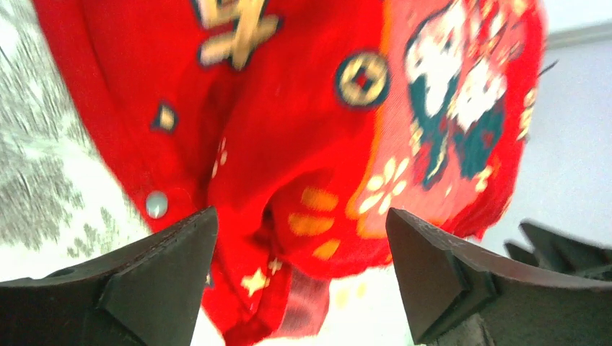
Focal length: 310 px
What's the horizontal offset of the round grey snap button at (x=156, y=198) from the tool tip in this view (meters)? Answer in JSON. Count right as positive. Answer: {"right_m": -0.094}
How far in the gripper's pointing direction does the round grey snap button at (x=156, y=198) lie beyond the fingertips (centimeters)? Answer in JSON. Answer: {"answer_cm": 3.3}
